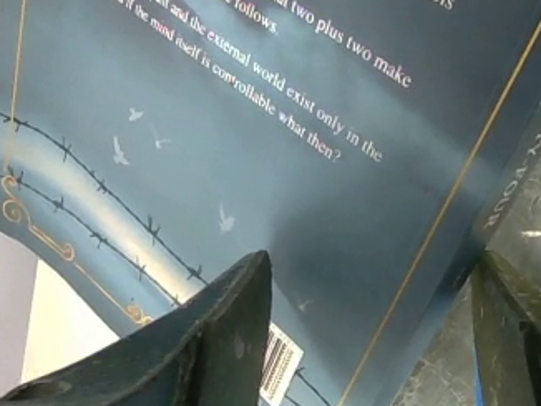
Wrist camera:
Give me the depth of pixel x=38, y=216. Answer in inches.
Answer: 8.5 in
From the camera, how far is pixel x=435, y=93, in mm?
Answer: 117 mm
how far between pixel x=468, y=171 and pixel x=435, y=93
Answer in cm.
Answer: 1.6 cm
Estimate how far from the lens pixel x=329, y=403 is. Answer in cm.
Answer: 15.5 cm
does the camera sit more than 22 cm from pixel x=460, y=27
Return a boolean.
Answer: False
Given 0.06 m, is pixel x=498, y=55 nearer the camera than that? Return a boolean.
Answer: False
